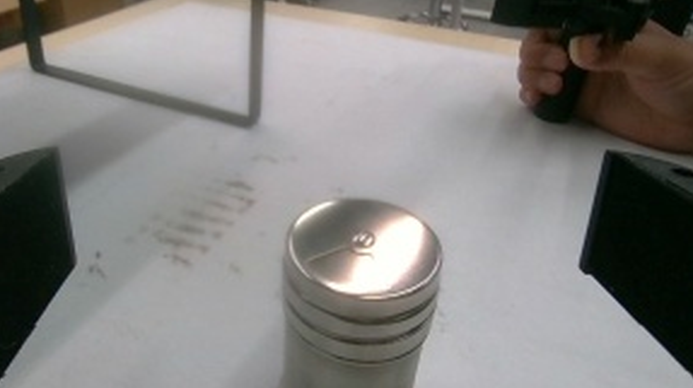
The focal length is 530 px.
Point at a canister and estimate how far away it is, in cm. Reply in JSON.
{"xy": [363, 324], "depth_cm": 12.3}
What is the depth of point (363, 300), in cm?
12.0
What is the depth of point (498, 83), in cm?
43.1
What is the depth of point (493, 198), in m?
0.289
